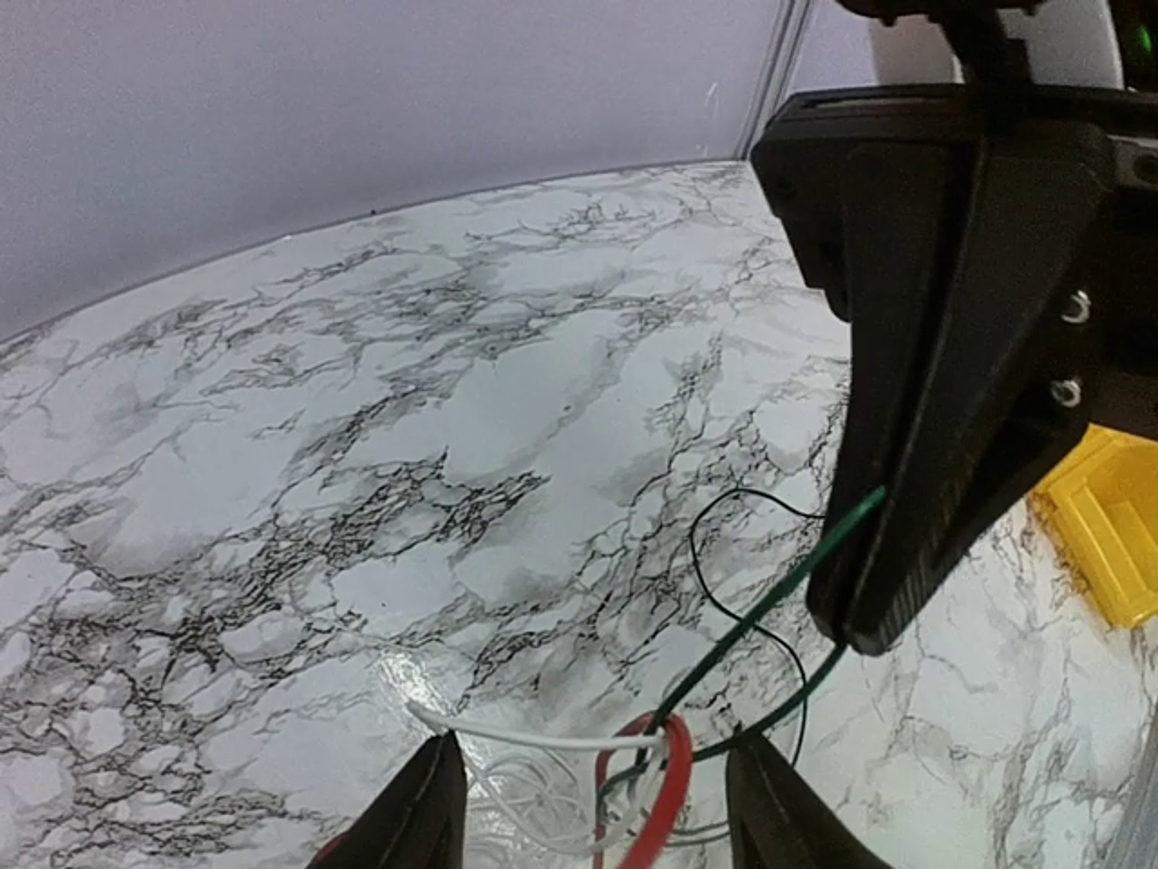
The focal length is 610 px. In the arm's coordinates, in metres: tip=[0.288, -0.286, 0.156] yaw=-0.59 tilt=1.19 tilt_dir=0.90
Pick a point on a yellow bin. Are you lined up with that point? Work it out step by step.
Yellow bin: pixel (1075, 498)
Where the gripper would land, going straight down: (525, 846)
Gap right in the image ≈ 0.367 m
Gap up in the image ≈ 0.178 m
Image right, in the arm's axes = (cos(yaw), sin(yaw)) = (cos(-0.59), sin(-0.59)) = (0.831, -0.556)
Image up, in the arm's axes = (-sin(yaw), cos(yaw)) = (0.556, 0.831)
Move = gap right × image right + gap up × image up = 0.367 × (0.831, -0.556) + 0.178 × (0.556, 0.831) = (0.404, -0.056) m
Target = tip + move = (0.288, -0.286) + (0.404, -0.056) = (0.692, -0.342) m
Length of the move = √(0.404² + (-0.056)²) = 0.408 m
Lined up (within 0.02 m)? 0.408 ≥ 0.02, so no
